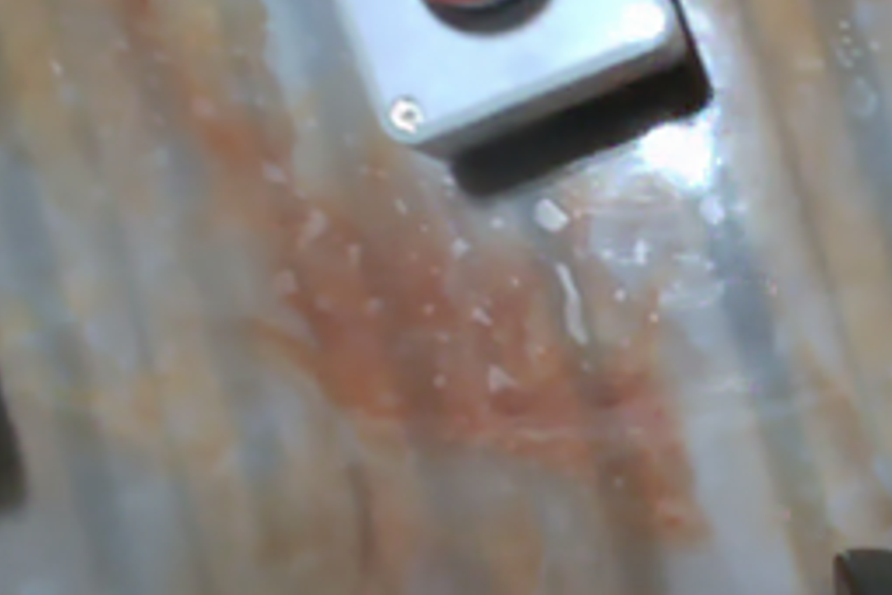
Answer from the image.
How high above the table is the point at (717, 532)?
0.0 cm.
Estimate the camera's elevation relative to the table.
41.9 cm.
